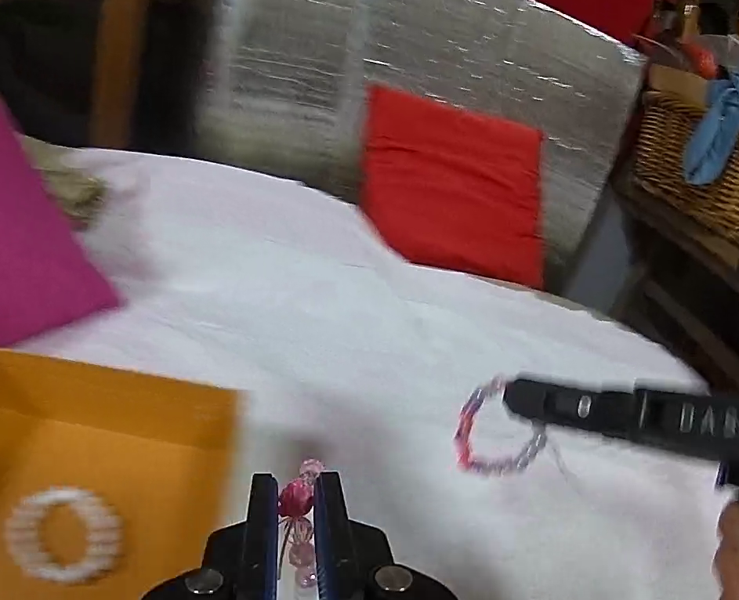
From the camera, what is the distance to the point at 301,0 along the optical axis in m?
0.87

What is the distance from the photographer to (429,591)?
6.9 centimetres

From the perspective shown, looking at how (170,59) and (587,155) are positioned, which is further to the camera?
(587,155)

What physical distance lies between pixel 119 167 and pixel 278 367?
40.8 cm

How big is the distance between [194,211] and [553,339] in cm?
52.8

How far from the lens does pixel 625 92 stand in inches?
38.50

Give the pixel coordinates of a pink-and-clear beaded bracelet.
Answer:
(298, 516)

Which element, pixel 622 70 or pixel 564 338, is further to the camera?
pixel 622 70

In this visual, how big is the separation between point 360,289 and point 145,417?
349 millimetres

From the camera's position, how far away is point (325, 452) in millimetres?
353

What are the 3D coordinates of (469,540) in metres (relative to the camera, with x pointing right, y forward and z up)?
(0.079, 0.317, -0.172)

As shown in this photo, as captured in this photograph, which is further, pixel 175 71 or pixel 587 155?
pixel 587 155

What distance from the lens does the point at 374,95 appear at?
38.48 inches

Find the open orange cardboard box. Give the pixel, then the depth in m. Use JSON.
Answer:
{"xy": [101, 406], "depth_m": 0.290}

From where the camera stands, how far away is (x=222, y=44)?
2.975ft

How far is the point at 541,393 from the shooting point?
0.644ft

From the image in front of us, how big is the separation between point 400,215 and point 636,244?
2.614ft

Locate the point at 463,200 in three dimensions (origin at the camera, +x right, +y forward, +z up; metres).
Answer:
(0.189, 0.931, 0.197)

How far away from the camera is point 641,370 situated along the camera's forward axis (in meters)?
0.68
